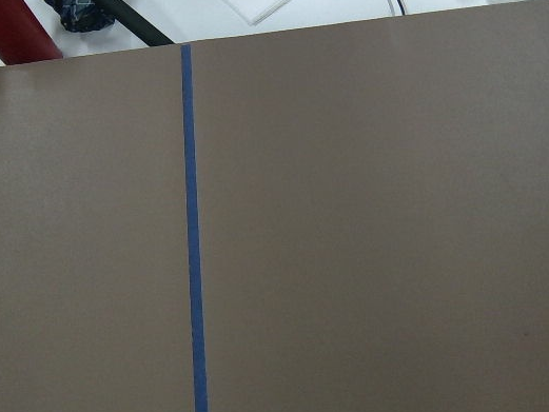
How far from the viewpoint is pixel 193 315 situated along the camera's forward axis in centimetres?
41.0

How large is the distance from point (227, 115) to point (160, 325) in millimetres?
203

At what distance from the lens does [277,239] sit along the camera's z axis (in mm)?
427

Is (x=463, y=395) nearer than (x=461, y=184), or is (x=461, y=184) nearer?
(x=463, y=395)

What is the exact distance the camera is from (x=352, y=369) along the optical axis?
0.389 meters

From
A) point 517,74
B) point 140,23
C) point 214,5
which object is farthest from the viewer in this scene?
point 214,5

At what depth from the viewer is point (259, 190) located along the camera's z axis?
444mm

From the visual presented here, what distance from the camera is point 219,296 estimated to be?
414mm

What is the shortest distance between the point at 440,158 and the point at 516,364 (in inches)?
7.07

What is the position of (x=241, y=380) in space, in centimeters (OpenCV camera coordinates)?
(-2.6, 13.8, 39.1)

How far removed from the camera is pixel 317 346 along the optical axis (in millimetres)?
396

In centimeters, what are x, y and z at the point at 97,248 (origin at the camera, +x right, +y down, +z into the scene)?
(-15.7, 3.7, 43.3)

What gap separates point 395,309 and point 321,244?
3.13 inches

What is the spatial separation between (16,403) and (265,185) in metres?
0.271

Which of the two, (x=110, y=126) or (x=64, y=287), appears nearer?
(x=64, y=287)

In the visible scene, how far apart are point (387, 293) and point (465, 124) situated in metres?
0.176

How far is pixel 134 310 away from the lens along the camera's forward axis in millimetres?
414

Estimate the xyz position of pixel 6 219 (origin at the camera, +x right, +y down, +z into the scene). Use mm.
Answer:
(-247, 13, 447)

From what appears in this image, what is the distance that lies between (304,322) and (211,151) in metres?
0.178

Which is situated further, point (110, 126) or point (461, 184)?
point (110, 126)

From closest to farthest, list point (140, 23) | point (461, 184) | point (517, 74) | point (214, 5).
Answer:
1. point (461, 184)
2. point (517, 74)
3. point (140, 23)
4. point (214, 5)

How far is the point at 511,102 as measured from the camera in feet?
1.509

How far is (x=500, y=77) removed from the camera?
47.0cm
